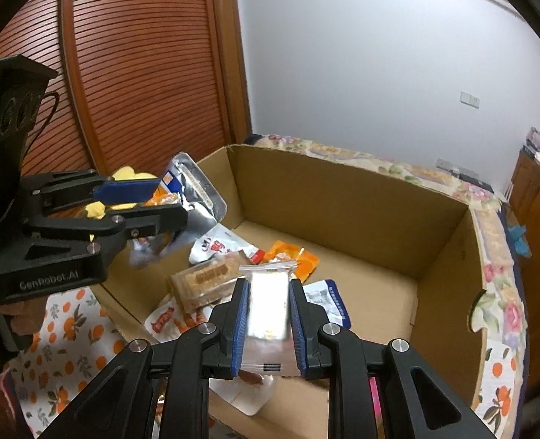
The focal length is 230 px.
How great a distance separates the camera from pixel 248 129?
2.110 meters

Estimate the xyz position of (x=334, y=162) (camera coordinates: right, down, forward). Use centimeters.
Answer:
(6.8, -6.0, 23.1)

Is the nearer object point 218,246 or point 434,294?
point 434,294

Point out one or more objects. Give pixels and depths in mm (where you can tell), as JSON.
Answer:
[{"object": "open cardboard box", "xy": [347, 203], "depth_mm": 247}, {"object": "brown biscuit bar", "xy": [202, 280], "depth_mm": 237}, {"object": "orange packet", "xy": [287, 255]}, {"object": "slatted wooden door", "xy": [125, 73], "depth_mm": 567}, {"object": "clear-wrapped pale bar", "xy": [267, 310]}]

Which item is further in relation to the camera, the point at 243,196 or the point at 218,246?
the point at 243,196

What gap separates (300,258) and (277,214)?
74 millimetres

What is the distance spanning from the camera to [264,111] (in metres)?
2.046

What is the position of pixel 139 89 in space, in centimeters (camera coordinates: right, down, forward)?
(-48.2, -49.2, 65.0)

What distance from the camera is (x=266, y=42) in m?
1.557

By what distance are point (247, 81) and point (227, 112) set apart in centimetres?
111.8

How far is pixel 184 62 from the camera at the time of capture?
769 mm

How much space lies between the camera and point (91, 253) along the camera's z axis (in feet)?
0.252

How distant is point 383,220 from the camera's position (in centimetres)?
23.2

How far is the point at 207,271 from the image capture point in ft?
0.817

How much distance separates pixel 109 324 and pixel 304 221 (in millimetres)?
299

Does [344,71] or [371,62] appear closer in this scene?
[371,62]

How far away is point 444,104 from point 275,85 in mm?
1452

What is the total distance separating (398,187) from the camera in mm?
203
